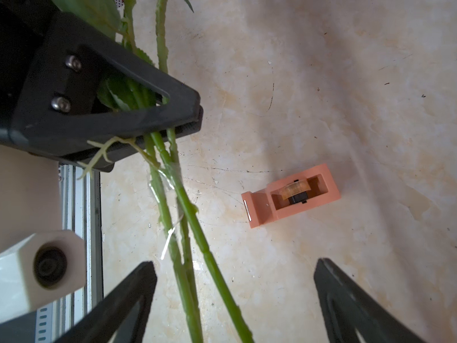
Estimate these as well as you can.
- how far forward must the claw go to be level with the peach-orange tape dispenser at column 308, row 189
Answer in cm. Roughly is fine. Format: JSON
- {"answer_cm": 14}
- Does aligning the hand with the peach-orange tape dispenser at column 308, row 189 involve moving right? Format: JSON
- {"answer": true}
